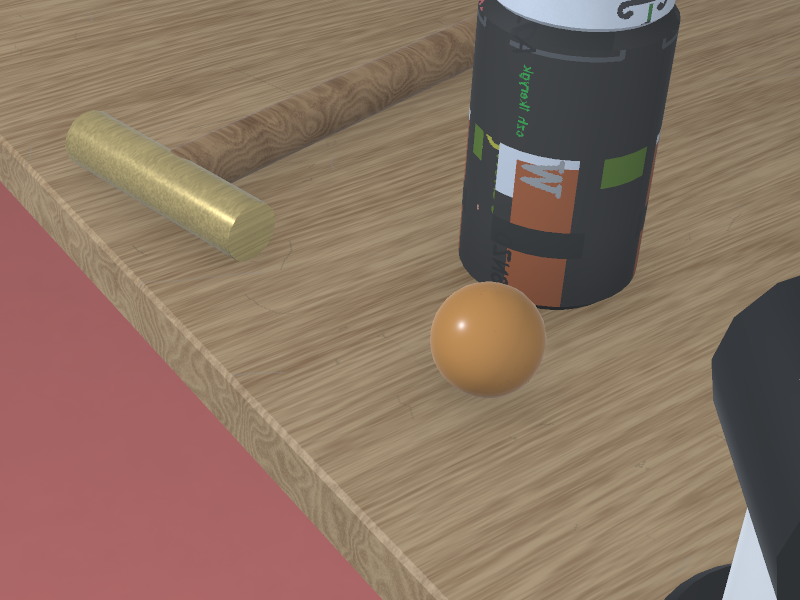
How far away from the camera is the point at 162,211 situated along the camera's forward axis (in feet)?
1.901

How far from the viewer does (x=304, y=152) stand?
0.644 m

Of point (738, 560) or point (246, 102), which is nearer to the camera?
point (738, 560)

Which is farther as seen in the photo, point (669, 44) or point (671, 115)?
point (671, 115)

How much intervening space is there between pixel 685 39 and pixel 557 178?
296 mm

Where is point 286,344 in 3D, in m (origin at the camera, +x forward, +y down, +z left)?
(0.523, 0.017, 0.044)

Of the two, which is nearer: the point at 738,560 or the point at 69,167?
the point at 738,560

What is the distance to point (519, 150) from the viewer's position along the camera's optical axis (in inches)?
19.89

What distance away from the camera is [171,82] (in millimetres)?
696

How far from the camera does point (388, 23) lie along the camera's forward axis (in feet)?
2.509

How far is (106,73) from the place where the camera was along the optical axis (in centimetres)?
70.1

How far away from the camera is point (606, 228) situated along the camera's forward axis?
0.523 m

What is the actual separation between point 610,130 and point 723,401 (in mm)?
184

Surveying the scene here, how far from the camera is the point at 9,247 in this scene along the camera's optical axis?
2.156m

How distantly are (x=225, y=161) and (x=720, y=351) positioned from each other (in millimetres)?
311

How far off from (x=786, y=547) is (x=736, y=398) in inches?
1.86

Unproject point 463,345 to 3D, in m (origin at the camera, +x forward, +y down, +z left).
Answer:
(0.477, 0.016, -0.023)
